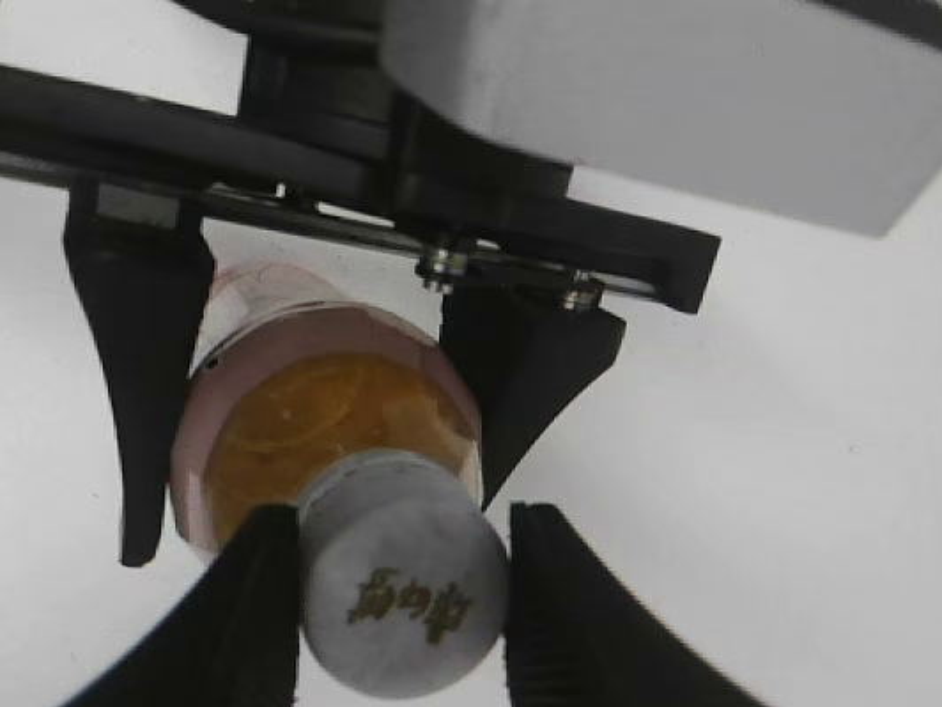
<question>Is the cap at pixel column 406, row 601 less than 2 cm away from the gripper tips or not?</question>
<answer>Yes.</answer>
<question>What's the approach-axis offset to the bottle at pixel column 308, row 424 from the fingertips? Roughly is fine.</question>
<answer>That'd be 3 cm.</answer>
<question>Figure out whether the bottle at pixel column 308, row 424 lies left or right of the hand.</question>
<answer>It's left for the bottle at pixel column 308, row 424.</answer>
